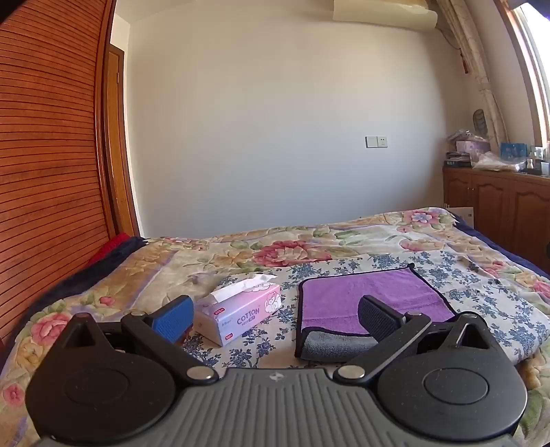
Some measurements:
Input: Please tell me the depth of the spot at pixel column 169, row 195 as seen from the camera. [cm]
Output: The camera is separated from the spot at pixel column 169, row 195 by 184 centimetres.
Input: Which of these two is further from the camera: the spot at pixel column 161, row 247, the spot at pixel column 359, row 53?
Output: Between the spot at pixel column 359, row 53 and the spot at pixel column 161, row 247, the one that lies farther from the camera is the spot at pixel column 359, row 53.
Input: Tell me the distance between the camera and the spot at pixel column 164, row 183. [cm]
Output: The estimated depth of the spot at pixel column 164, row 183 from the camera is 182 centimetres.
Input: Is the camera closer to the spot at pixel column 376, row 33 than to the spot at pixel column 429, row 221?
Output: no
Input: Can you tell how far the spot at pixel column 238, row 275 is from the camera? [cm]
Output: Along the camera's viewing axis, the spot at pixel column 238, row 275 is 70 centimetres out.
